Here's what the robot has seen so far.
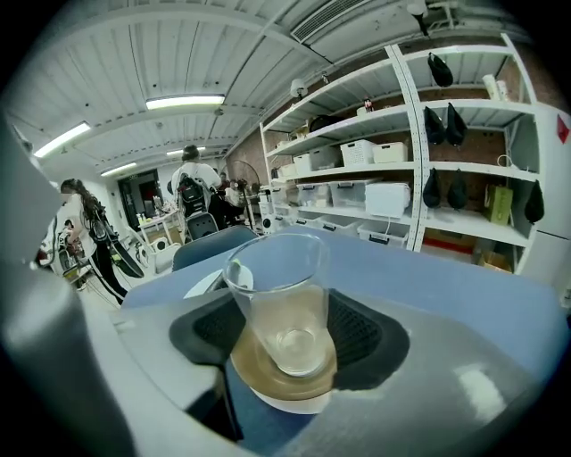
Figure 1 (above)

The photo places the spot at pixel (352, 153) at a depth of 1.0 m.
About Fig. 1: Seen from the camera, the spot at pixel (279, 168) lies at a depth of 1.8 m.
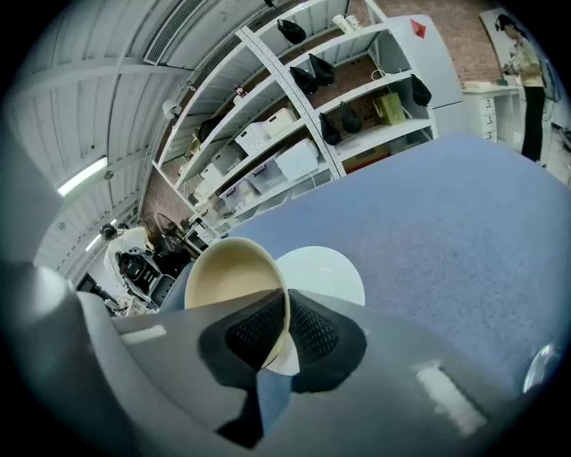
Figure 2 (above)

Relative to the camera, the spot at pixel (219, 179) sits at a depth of 1.4 m.
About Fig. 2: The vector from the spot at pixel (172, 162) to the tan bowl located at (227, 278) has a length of 3.1 m.
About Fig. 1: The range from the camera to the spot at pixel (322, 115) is 1.0 m.
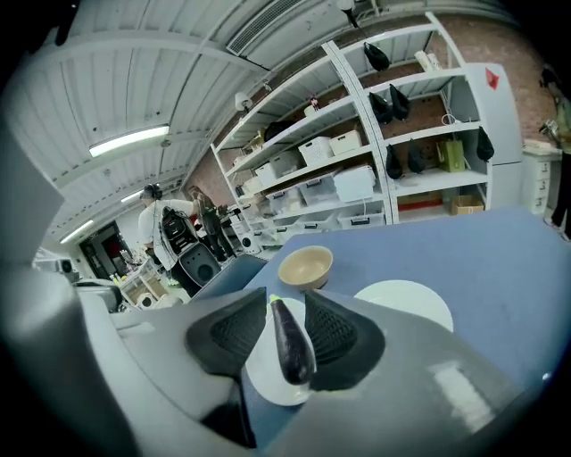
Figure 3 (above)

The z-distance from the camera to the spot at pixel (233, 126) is 2.1 m.
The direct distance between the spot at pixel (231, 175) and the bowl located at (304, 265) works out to 2.0 m.
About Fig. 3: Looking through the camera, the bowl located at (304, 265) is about 0.3 m away.
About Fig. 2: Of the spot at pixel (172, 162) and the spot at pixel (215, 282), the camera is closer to the spot at pixel (215, 282).
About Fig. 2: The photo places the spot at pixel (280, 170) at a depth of 1.3 m.
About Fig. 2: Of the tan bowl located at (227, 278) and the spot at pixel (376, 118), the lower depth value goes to the tan bowl located at (227, 278).
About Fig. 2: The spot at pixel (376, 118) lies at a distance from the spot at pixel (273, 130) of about 1.2 m.
